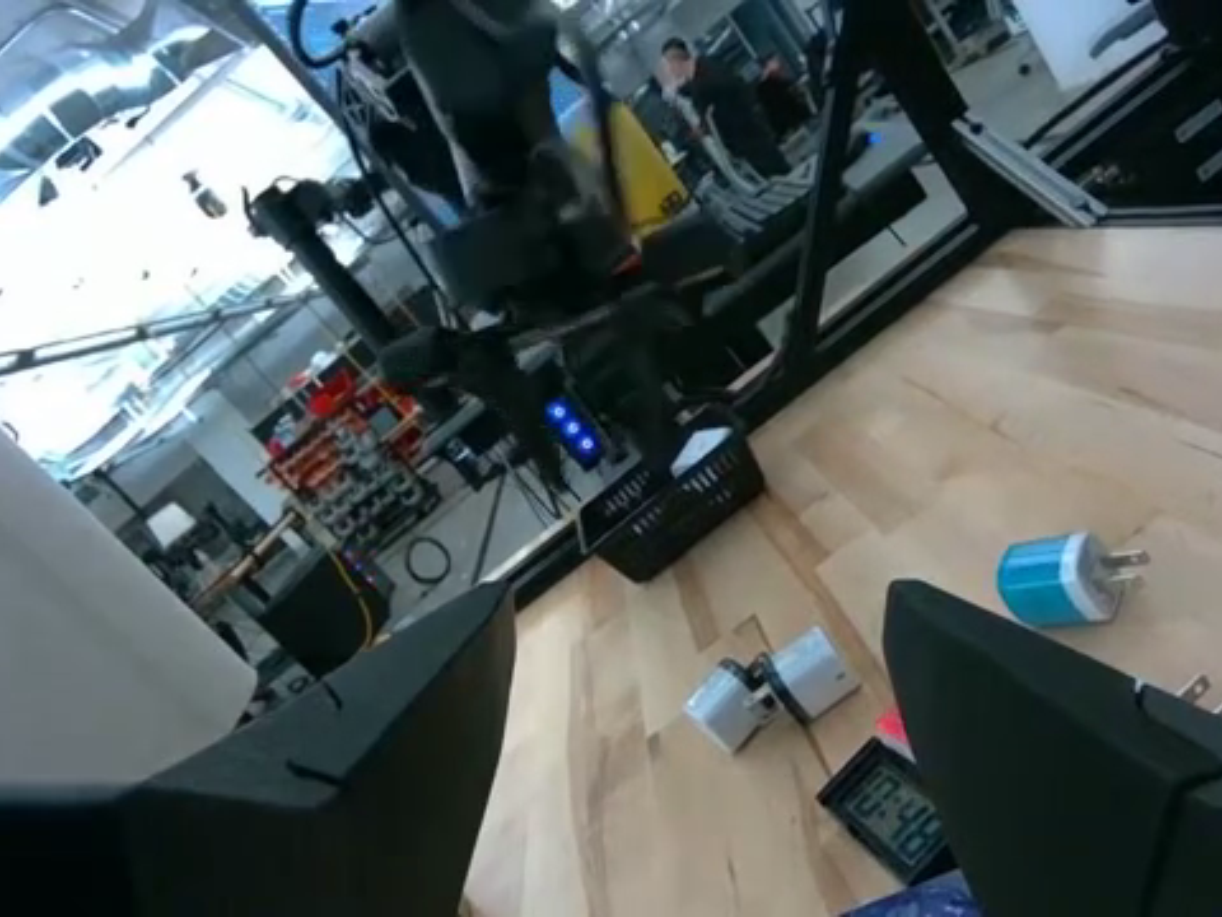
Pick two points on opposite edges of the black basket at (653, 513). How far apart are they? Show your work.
Real size ≈ 13.7 cm
Opposite edges: (602, 553), (747, 441)
Apparent size = √((747 − 602)² + (553 − 441)²) = 183 px
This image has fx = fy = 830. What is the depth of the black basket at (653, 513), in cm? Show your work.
Distance from the camera = focal length × real size / apparent size = 830 × 13.7 / 183 = 62.1 cm
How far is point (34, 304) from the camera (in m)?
3.667
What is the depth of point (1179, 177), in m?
0.706
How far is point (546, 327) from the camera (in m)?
0.410
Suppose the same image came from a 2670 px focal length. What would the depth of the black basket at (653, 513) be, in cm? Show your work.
Distance from the camera = focal length × real size / apparent size = 2670 × 13.7 / 183 = 199.9 cm
